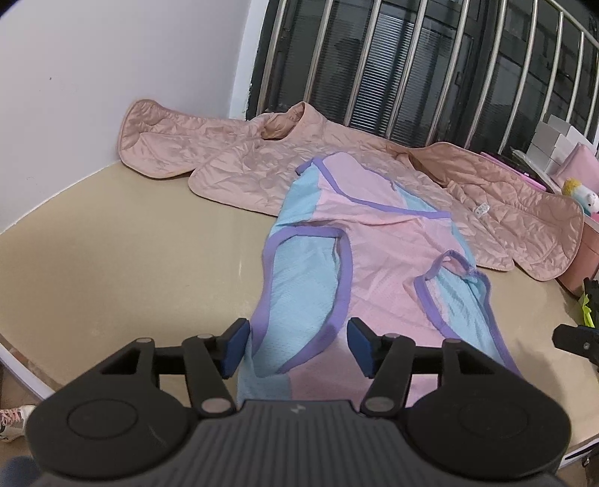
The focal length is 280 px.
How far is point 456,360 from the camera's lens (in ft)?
0.250

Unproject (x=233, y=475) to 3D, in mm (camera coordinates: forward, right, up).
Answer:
(38, -12, -39)

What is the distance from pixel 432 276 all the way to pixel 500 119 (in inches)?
31.78

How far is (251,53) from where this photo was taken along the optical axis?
2.423 feet

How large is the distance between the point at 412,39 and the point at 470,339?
80.9 centimetres

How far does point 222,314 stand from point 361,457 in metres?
0.165

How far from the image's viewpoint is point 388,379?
0.070 metres

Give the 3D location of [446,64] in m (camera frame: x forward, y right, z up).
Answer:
(0.649, 0.472, 0.615)

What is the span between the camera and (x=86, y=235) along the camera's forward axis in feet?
0.749

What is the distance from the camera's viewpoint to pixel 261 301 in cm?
21.2

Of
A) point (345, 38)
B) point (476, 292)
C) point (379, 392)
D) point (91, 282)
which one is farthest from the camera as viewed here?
point (345, 38)

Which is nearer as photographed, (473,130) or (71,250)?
(71,250)

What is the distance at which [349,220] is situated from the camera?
1.046 ft

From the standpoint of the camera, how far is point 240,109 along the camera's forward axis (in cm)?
85.1

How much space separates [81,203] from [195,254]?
7.77 inches

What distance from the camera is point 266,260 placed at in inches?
9.92

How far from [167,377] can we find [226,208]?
224 millimetres

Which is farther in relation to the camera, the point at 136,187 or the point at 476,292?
the point at 136,187

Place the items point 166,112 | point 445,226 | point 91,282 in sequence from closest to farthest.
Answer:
point 91,282
point 445,226
point 166,112

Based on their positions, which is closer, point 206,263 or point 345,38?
point 206,263

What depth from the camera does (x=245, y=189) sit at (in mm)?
346

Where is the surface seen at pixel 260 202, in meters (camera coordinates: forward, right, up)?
(0.333, -0.047, 0.064)

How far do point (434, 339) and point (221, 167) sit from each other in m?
0.352
